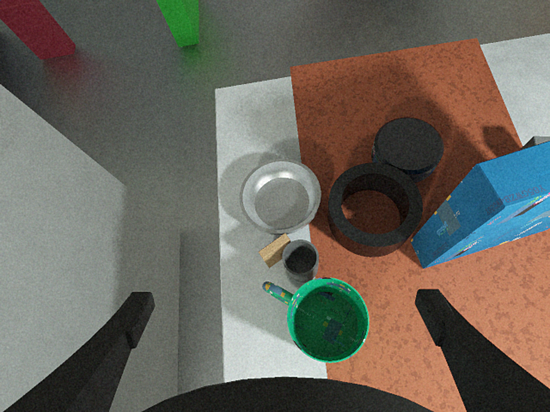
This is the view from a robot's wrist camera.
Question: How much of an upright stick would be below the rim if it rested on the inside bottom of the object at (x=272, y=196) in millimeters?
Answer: 24

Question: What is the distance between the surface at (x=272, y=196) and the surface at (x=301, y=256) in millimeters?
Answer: 89

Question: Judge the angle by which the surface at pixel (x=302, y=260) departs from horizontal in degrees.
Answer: 0

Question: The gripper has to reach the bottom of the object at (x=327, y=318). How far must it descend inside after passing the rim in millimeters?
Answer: 81

